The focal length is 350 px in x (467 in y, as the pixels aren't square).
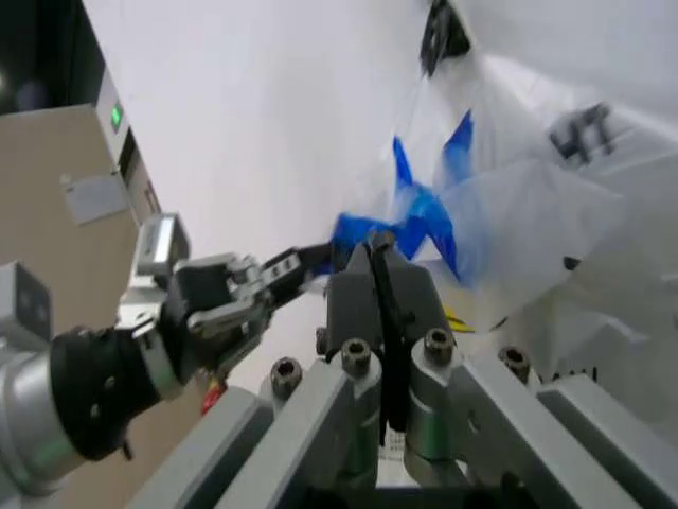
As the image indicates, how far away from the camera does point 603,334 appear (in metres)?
0.331

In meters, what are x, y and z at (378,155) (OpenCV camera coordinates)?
(0.061, -0.106, 0.478)

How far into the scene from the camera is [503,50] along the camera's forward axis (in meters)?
0.357

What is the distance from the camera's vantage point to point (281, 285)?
0.252 meters

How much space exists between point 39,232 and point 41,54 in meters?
2.533

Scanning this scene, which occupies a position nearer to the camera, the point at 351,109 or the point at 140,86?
the point at 351,109

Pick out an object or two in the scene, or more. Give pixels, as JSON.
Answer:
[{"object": "bag", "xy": [509, 212]}]

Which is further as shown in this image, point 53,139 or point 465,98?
point 53,139

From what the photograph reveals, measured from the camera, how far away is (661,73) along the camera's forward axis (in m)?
0.286

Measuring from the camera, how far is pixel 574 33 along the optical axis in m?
0.317

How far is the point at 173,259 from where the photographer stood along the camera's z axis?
0.833ft

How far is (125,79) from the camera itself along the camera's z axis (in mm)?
860

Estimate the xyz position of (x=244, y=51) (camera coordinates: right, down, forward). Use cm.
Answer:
(-15.8, -26.8, 59.5)

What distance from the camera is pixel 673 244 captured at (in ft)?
0.883

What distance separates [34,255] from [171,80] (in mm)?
1485

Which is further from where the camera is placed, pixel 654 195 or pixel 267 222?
pixel 267 222

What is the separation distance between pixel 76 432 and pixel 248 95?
507 mm

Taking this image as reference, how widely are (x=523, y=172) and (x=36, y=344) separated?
41.4 centimetres
